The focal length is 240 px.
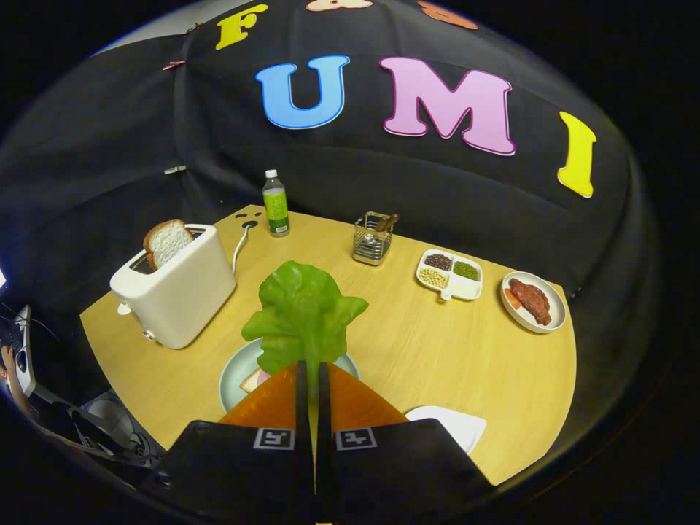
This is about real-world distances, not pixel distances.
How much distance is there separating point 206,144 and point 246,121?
255 millimetres

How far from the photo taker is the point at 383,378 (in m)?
0.321

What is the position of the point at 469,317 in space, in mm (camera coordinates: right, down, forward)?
(242, 120, 423)

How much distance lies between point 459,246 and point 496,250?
0.396ft

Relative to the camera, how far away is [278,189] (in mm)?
594

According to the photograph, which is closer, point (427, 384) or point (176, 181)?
point (427, 384)

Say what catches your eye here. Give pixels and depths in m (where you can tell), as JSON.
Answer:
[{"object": "toaster", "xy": [175, 295], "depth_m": 0.286}, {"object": "plate", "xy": [233, 372], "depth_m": 0.273}, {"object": "bottle", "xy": [275, 204], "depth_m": 0.605}, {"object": "tabletop", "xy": [426, 350], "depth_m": 0.366}, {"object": "leafy greens", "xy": [302, 313]}]

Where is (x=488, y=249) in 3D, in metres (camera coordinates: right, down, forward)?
(0.414, -0.047, 0.629)

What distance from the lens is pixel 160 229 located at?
282 mm

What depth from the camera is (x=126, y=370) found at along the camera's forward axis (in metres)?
0.248

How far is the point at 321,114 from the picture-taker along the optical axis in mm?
569

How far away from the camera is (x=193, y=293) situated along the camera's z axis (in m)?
0.326

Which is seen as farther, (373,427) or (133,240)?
(133,240)

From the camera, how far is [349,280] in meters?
0.516

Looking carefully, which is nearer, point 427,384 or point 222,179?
point 427,384

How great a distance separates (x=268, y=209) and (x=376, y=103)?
457mm

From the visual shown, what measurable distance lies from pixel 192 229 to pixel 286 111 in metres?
0.536

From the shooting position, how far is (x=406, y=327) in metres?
0.409
